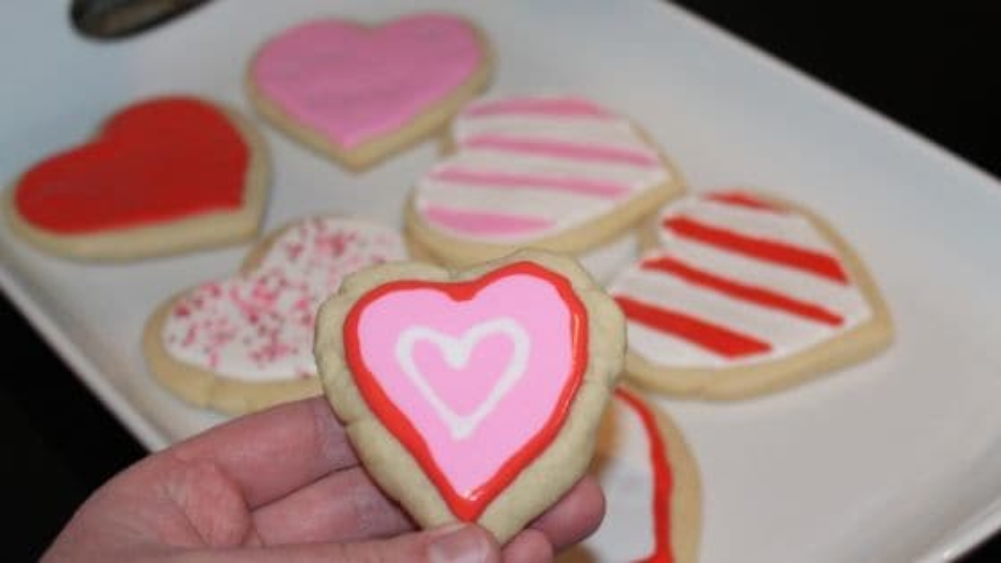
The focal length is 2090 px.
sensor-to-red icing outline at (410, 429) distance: 0.454 m
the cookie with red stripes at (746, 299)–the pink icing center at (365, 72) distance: 0.150 m
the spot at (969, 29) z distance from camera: 0.678 m
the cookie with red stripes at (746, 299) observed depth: 0.577 m
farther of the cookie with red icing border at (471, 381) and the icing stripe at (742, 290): The icing stripe
